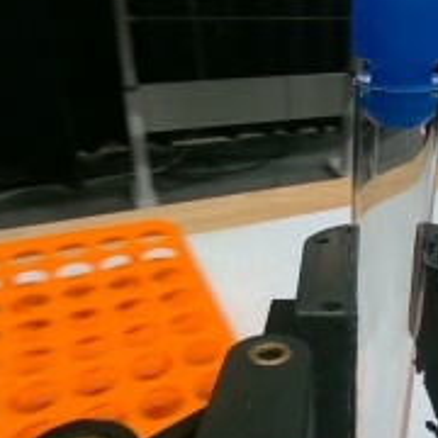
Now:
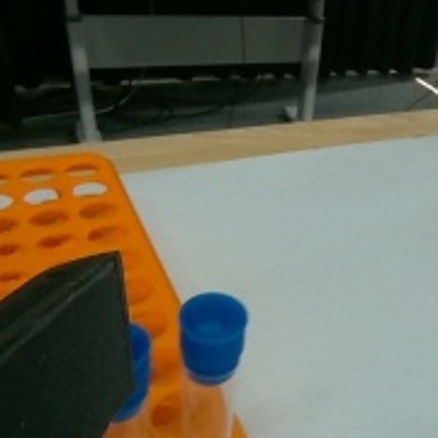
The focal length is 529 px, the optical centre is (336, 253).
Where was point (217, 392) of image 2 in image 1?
out of view
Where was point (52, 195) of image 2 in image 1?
[125, 261]
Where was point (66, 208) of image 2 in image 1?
[139, 272]
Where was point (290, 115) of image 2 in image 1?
[333, 166]
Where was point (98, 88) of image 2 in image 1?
[152, 150]
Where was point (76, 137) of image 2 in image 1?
[132, 196]
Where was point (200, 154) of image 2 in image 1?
[255, 213]
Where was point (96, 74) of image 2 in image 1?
[151, 137]
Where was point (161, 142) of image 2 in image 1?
[218, 203]
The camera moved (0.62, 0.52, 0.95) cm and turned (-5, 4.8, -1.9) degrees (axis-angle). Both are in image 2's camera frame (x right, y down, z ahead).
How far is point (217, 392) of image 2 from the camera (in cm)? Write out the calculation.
In image 1: out of view, so can't triangulate
Estimated depth ≈ 13.5 cm
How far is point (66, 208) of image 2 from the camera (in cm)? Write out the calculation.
In image 1: (139, 272)
Lens distortion: small
Without the rotation = (139, 272) rotated by (5, -4.8, 1.9) degrees = (87, 218)
Parallax in x = 87 - 66 = 21 px
Pixels from centre = 87 - 336 = -249 px
Depth = (focal length * move right - pixels from centre * move ahead) / parallax = (529 * 0.62 - (-249) * 0.95) / 21 = (327.98 - (-236.55)) / 21 = 564.53 / 21 = 26.9 cm
